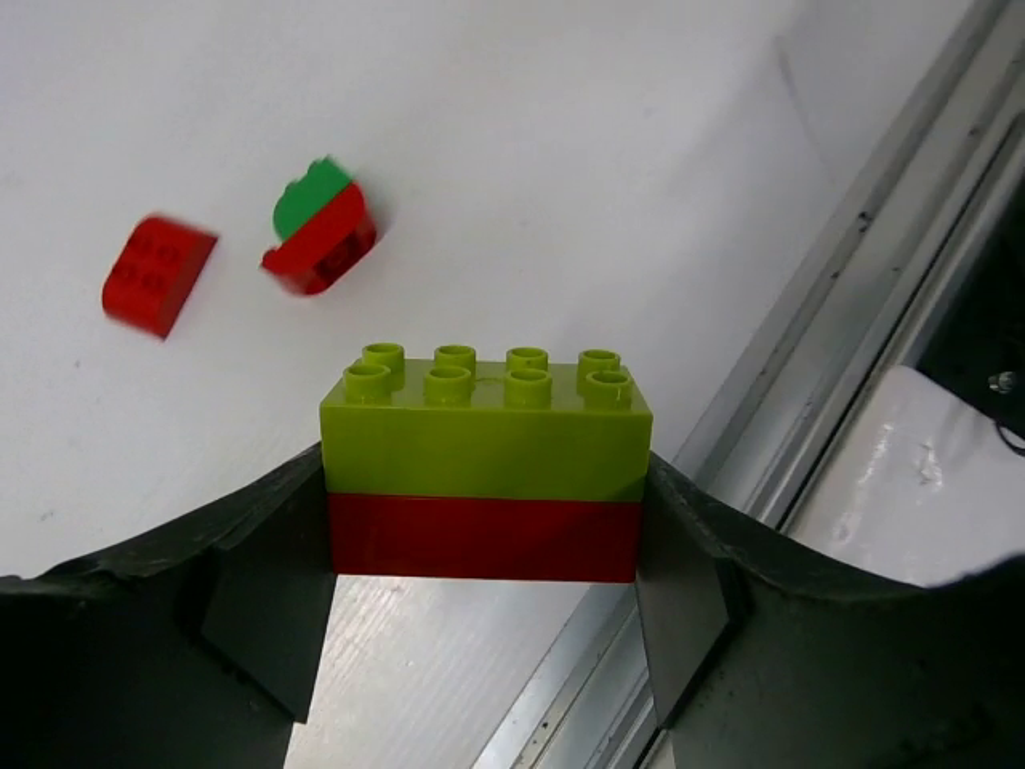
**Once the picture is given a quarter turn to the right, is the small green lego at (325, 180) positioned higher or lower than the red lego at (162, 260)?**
lower

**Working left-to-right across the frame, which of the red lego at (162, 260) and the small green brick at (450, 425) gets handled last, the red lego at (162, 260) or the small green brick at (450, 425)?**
the small green brick

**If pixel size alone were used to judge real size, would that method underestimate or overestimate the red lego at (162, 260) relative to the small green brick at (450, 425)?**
underestimate

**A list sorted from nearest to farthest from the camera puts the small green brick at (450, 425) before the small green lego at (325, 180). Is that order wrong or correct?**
correct

